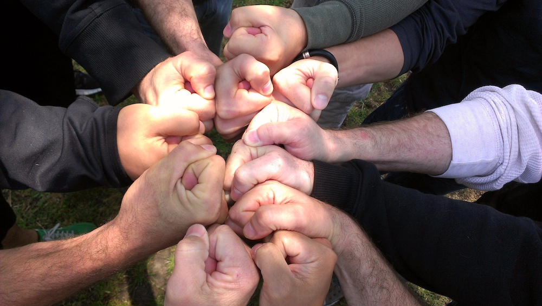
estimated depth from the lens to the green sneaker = 47 in
